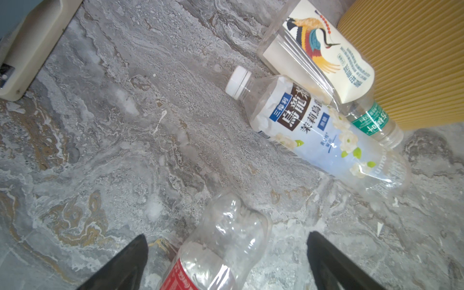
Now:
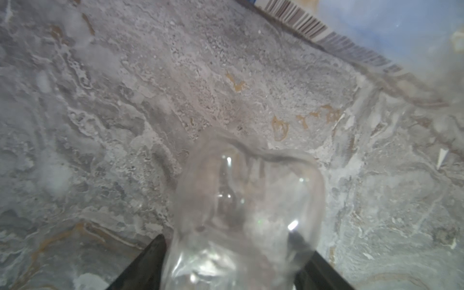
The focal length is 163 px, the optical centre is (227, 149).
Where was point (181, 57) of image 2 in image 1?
[227, 154]
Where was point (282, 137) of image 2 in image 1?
[276, 202]
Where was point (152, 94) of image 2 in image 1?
[210, 171]
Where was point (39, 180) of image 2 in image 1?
[145, 210]
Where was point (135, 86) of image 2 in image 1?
[203, 166]
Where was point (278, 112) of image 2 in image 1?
[274, 187]
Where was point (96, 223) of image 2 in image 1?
[167, 240]
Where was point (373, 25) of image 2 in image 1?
[315, 161]
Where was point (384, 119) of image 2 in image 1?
[337, 198]
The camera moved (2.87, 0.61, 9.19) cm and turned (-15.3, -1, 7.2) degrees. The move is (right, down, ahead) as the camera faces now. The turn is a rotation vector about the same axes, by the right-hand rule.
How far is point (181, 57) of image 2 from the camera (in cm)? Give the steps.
Same point in image 1: (227, 154)
Lens distortion: small, but non-square pixels can throw off triangulation
Estimated depth: about 9.9 cm
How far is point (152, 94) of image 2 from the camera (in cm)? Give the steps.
Same point in image 1: (210, 171)
Lens distortion: small
With the camera's turn undone = (210, 171) rotated by (15.3, 1, -7.2) degrees = (213, 129)
Disparity in x = 213 - 152 = 61 px
Pixels from centre = 213 - 227 = -14 px
Depth = (focal length * move right - pixels from centre * move ahead) / disparity = (163 * 2.87 - (-14) * 9.19) / 61 = (467.81 - (-128.66)) / 61 = 596.47 / 61 = 9.8 cm
